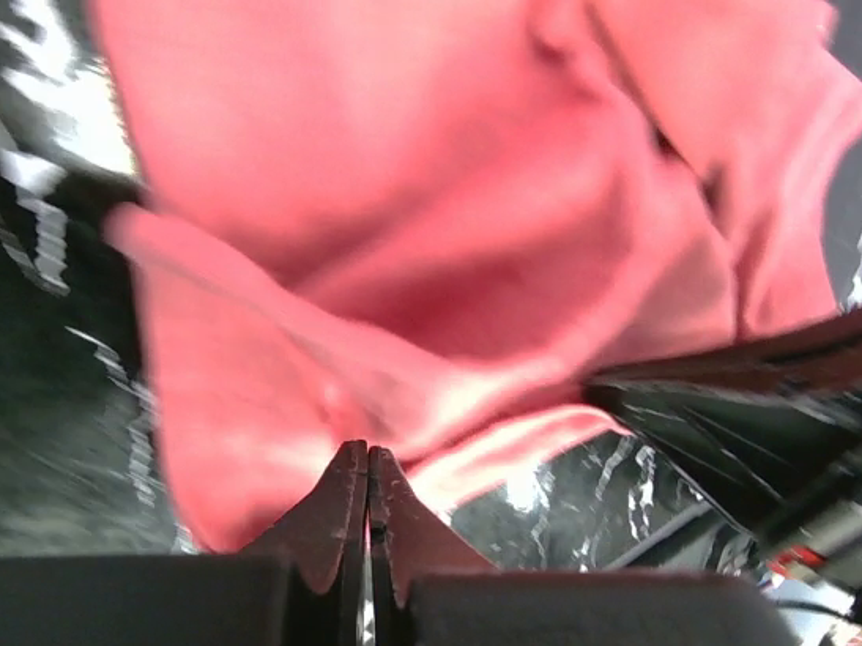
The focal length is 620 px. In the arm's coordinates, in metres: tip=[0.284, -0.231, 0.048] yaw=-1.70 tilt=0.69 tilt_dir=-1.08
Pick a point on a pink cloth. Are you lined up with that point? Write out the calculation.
Pink cloth: at (426, 213)
Spot straight below the gripper: (302, 402)
Error right in the image ~ 0.044 m
Error up in the image ~ 0.048 m
Image right, in the arm's axes = (cos(yaw), sin(yaw)) = (cos(-1.70), sin(-1.70)) = (-0.129, -0.992)
Image up, in the arm's axes = (-sin(yaw), cos(yaw)) = (0.992, -0.129)
Move = error right * image right + error up * image up = 0.044 * (-0.129, -0.992) + 0.048 * (0.992, -0.129) = (0.042, -0.050) m
Goal = tip + move = (0.284, -0.231) + (0.042, -0.050) = (0.326, -0.281) m
Length of the move = sqrt(0.042**2 + (-0.050)**2) = 0.065 m
Lined up (within 0.02 m)? 0.065 >= 0.02, so no
